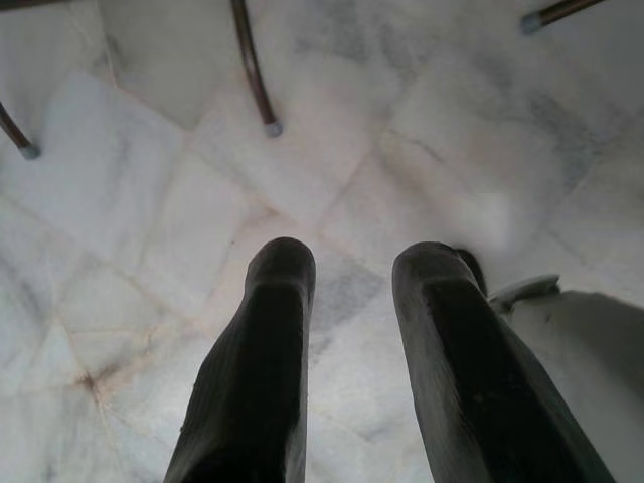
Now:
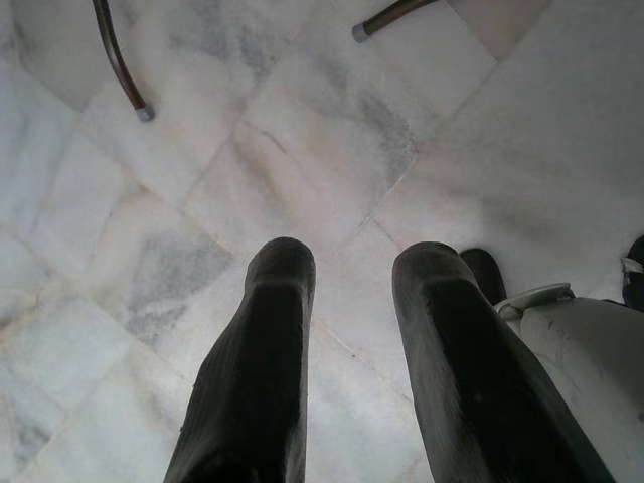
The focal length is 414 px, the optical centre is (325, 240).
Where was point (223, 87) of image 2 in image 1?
[364, 92]
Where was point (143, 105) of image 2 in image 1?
[274, 118]
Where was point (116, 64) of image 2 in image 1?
[252, 74]
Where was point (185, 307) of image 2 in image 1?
[329, 340]
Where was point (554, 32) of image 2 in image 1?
out of view
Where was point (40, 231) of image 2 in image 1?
[149, 267]
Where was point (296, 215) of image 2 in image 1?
[456, 232]
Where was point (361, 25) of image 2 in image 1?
[536, 15]
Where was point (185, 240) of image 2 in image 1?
[325, 267]
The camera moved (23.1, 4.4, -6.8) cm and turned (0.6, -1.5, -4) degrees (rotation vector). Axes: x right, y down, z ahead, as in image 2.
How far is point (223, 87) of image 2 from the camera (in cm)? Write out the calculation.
Match in image 1: (364, 92)
Lens distortion: small
With the camera's turn undone = (364, 92) rotated by (-0.6, 1.5, 4) degrees = (385, 100)
Shift in x = 385 - 223 = 162 px
Pixels from centre = 385 - 325 = 60 px
Depth = (focal length * move right - pixels from centre * move ahead) / shift = (414 * 23.1 - 60 * (-6.8)) / 162 = (9563.4 - (-408)) / 162 = 9971.4 / 162 = 61.6 cm
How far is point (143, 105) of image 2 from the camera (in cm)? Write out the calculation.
Match in image 1: (274, 118)
Lens distortion: small
With the camera's turn undone = (274, 118) rotated by (-0.6, 1.5, 4) degrees = (294, 120)
Shift in x = 294 - 143 = 151 px
Pixels from centre = 294 - 325 = -31 px
Depth = (focal length * move right - pixels from centre * move ahead) / shift = (414 * 23.1 - (-31) * (-6.8)) / 151 = (9563.4 - 210.8) / 151 = 9352.6 / 151 = 61.9 cm
